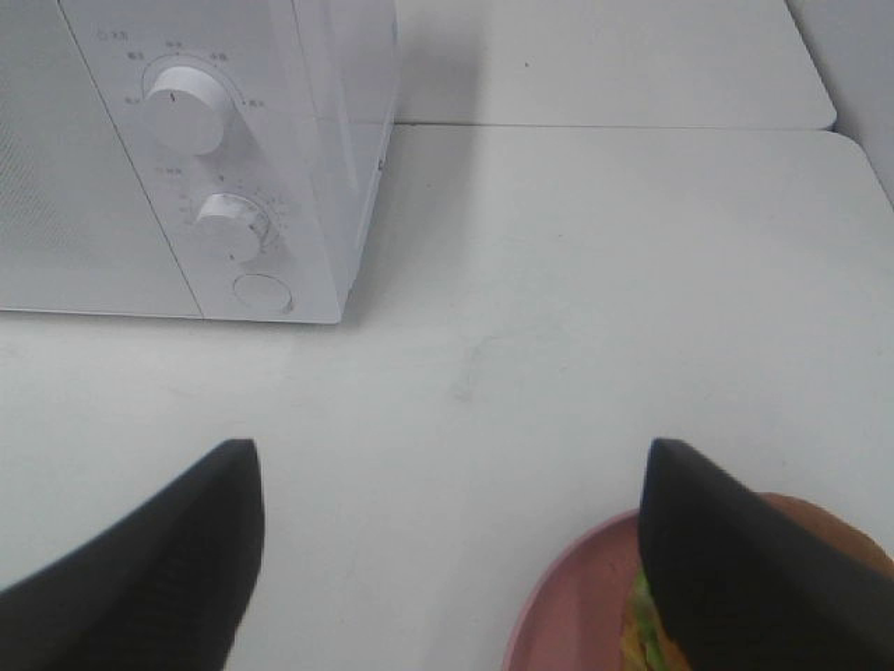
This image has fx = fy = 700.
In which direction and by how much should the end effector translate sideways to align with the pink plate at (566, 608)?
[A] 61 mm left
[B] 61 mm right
[B]
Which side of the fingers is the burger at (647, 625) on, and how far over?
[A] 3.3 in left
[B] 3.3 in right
[B]
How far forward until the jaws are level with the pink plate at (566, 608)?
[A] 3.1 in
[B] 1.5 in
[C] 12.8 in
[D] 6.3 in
[D]
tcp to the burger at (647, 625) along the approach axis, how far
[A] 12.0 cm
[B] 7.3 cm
[A]
